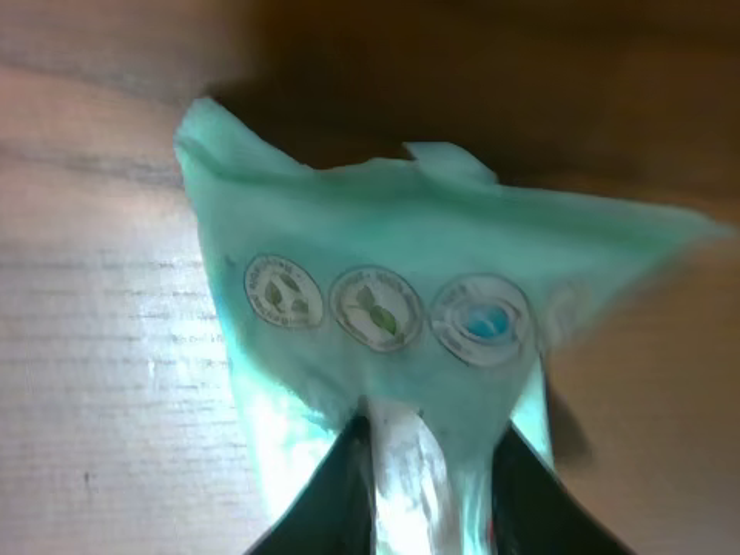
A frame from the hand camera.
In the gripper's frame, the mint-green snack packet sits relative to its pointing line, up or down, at 3.3 centimetres up.
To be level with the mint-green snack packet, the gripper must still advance 1.2 centimetres.
